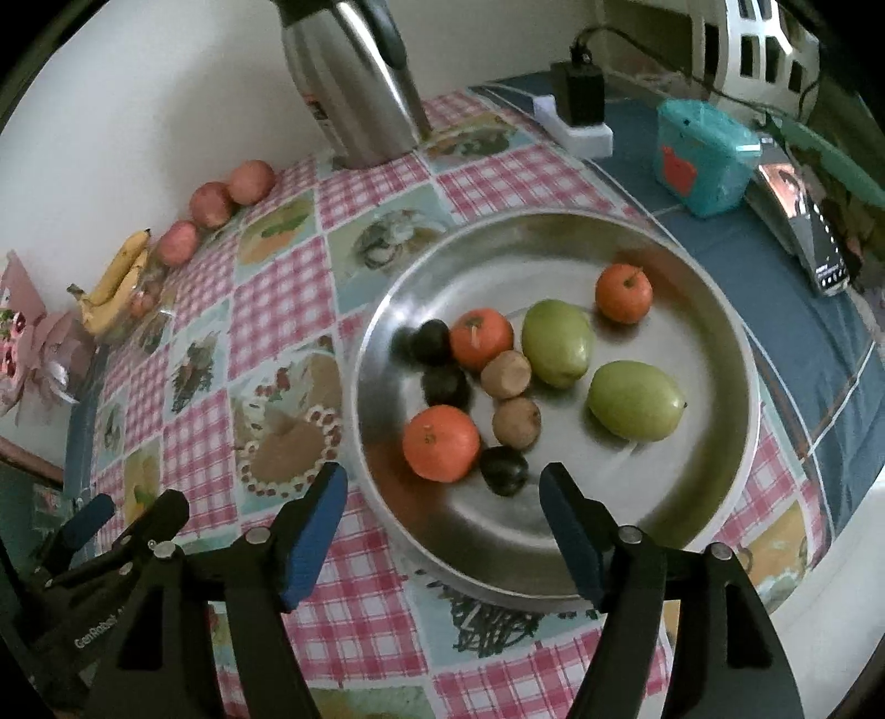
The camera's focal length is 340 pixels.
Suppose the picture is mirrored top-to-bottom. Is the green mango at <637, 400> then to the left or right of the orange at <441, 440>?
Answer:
Right.
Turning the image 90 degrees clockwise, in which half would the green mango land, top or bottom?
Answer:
Bottom.
